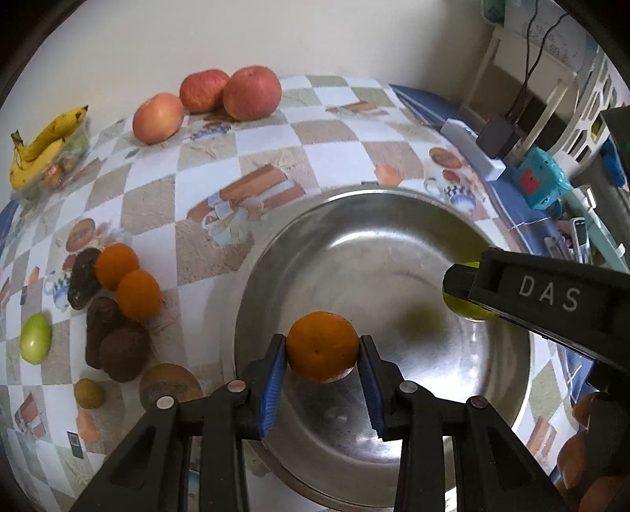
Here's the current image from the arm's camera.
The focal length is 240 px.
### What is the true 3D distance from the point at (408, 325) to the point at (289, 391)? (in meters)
About 0.096 m.

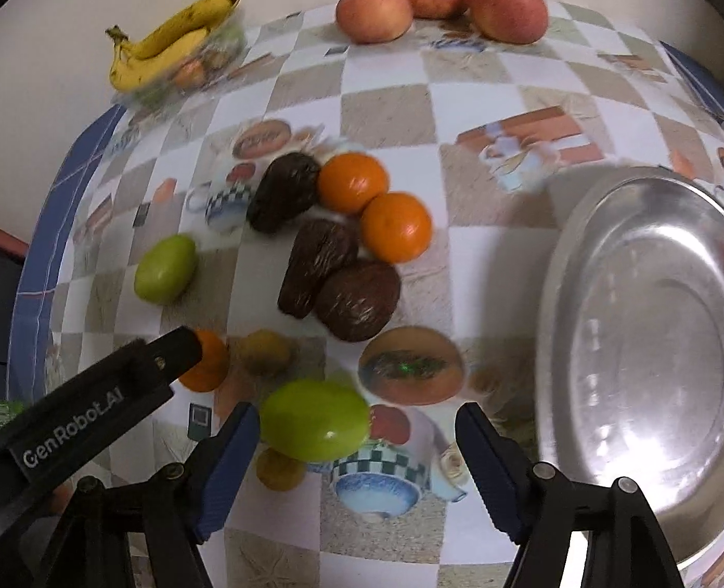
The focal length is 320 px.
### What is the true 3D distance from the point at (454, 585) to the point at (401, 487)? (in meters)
About 0.069 m.

